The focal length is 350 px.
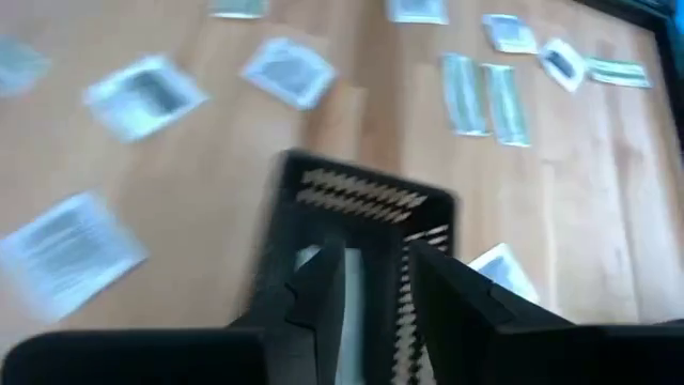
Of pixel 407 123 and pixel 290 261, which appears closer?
pixel 290 261

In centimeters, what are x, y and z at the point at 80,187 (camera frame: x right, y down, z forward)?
(-16.3, -0.3, 21.0)

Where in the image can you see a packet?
[309,257]

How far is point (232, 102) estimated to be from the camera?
25.4 cm

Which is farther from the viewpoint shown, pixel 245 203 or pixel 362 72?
pixel 362 72

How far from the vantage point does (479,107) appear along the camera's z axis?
1.041 ft

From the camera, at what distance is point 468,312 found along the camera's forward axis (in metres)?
0.065

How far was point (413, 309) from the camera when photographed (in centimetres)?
21.9

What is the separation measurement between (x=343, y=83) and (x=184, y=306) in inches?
7.87

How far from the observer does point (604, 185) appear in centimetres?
32.8

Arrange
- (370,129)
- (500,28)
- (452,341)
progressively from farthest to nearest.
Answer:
1. (500,28)
2. (370,129)
3. (452,341)

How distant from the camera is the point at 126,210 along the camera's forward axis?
21.3 centimetres

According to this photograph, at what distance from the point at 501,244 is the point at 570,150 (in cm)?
13.4

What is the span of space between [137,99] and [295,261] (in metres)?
0.155

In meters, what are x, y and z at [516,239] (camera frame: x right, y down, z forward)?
(0.137, 0.038, 0.283)

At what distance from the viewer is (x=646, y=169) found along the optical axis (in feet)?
1.151

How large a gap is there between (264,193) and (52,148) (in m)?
0.131

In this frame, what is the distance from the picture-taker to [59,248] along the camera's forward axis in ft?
0.647
